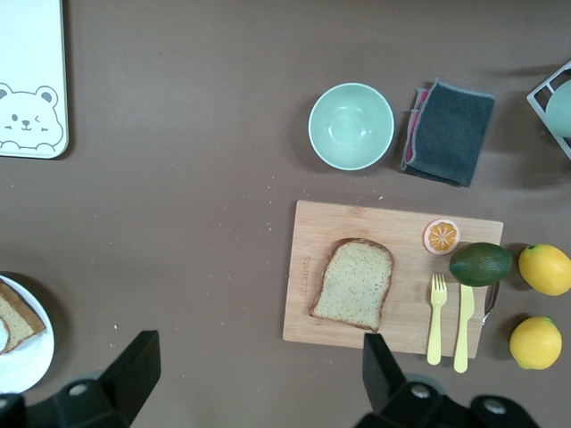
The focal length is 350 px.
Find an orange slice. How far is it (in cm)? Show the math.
Position in the image: (441, 236)
Endpoints: (423, 236), (459, 236)
Span in pixels = 459 - 423 = 36 px
Real span ≈ 5.7 cm
Depth = focal length * real span / span in pixels = 350 * 5.7 / 36 = 55.4 cm
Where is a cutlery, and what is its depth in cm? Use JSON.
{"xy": [439, 296], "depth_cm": 54.9}
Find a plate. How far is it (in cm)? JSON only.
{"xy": [24, 366], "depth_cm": 59.3}
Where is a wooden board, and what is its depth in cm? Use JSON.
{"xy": [322, 223], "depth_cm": 54.6}
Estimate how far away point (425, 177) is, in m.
0.543
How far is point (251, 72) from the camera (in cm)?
52.4
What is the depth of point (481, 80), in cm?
51.7
